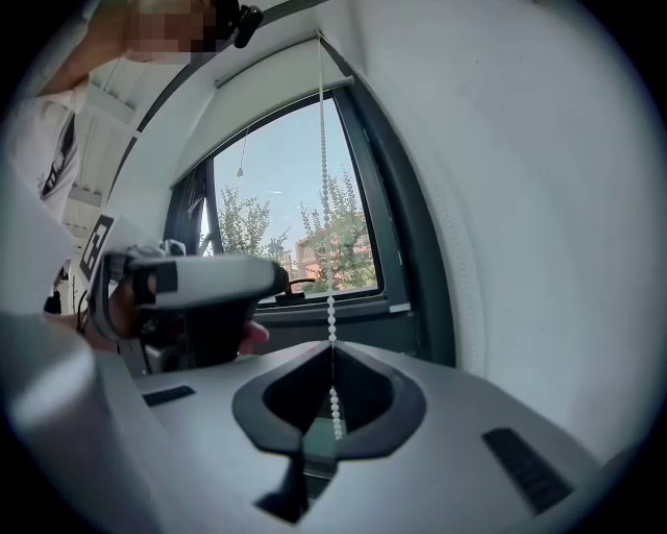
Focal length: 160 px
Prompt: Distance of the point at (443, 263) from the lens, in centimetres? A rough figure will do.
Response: 19 centimetres, roughly.

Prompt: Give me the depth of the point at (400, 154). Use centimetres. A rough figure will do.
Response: Somewhere near 22 centimetres.

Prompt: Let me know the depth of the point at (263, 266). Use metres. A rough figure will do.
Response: About 0.09 metres from the camera.

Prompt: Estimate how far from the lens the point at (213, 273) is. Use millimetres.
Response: Roughly 79 millimetres from the viewpoint.

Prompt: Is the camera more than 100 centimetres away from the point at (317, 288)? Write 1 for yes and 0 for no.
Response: 0

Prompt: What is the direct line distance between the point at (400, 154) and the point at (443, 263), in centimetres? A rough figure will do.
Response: Somewhere around 19 centimetres.

